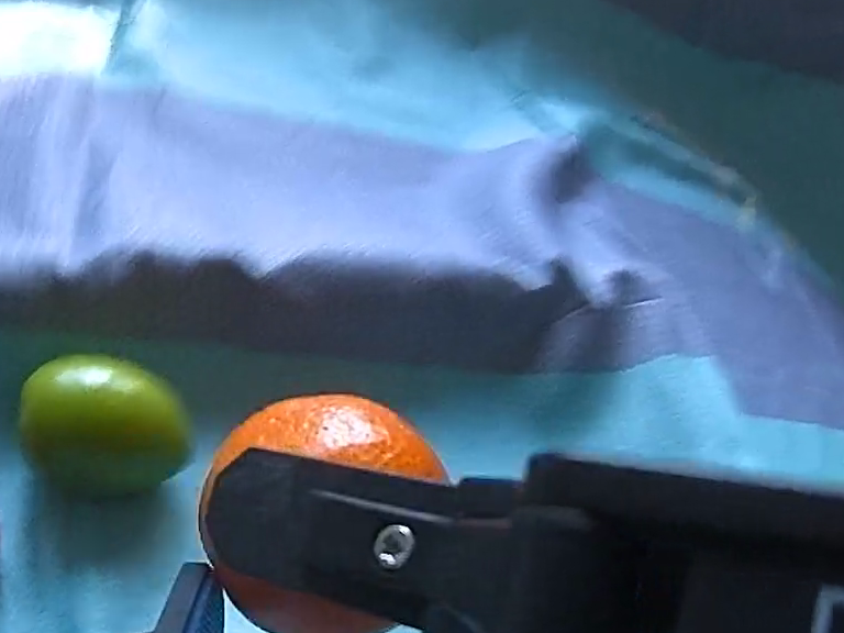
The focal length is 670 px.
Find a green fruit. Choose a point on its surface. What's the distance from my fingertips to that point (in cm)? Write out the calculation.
Where the fingertips would meet: pixel (336, 590), depth ≈ 13.1 cm
Green fruit: pixel (101, 422), depth ≈ 15.1 cm
Ahead = object depth - fingertip depth = 15.1 - 13.1 = 2.0 cm
Right of the fingertips ≈ -5.5 cm
Down from the fingertips ≈ -3.3 cm
Total distance = √(ahead² + right² + down²) = √(2.0² + (-5.5)² + (-3.3)²) = 6.7 cm
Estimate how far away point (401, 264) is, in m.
0.211
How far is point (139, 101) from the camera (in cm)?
25.9
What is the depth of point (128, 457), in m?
0.157
